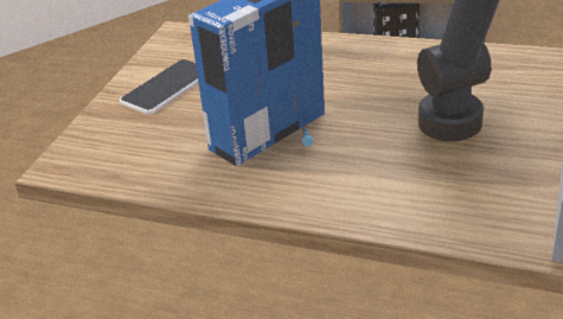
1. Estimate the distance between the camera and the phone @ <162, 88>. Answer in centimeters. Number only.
126.1
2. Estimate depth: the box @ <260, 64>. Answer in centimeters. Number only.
104.3
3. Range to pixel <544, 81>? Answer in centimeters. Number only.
120.8
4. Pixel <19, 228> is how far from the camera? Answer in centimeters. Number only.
248.1
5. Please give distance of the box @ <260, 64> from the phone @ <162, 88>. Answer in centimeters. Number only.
27.0
